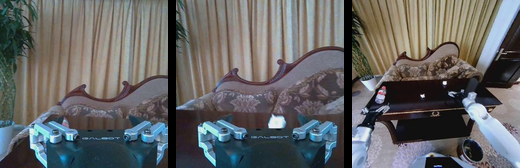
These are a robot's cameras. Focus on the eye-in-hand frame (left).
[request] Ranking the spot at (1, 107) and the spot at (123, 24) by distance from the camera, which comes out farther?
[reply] The spot at (123, 24)
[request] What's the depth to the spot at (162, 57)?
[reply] 234 cm
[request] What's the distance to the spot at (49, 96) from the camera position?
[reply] 245 cm
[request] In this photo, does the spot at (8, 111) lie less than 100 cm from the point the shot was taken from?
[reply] No
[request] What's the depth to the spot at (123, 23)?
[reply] 231 cm
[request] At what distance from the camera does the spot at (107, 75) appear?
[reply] 238 cm
